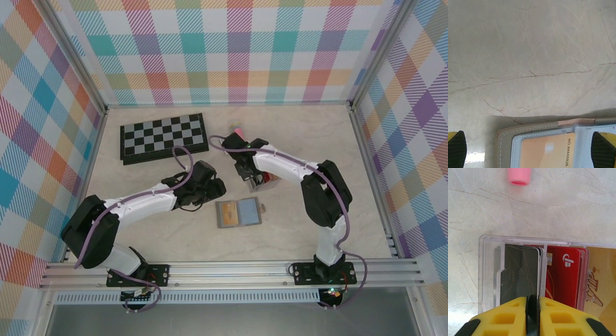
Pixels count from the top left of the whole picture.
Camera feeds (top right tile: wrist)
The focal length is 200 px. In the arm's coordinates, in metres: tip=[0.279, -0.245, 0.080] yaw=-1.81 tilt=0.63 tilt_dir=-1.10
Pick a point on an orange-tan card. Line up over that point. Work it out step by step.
Orange-tan card: at (545, 163)
Going straight down, the gripper lands at: (487, 110)
Error right in the picture ≈ 0.045 m
Error up in the picture ≈ -0.048 m
Picture right, in the arm's axes = (cos(yaw), sin(yaw)) = (cos(-1.81), sin(-1.81)) = (-0.237, -0.972)
Picture up, in the arm's axes = (-sin(yaw), cos(yaw)) = (0.972, -0.237)
Move = error right × picture right + error up × picture up = 0.045 × (-0.237, -0.972) + (-0.048) × (0.972, -0.237) = (-0.057, -0.032) m
New position = tip + move = (0.279, -0.245) + (-0.057, -0.032) = (0.222, -0.277) m
Distance to move = √((-0.057)² + (-0.032)²) = 0.065 m
Lined up to begin with (within 0.02 m)? 0.065 ≥ 0.02, so no
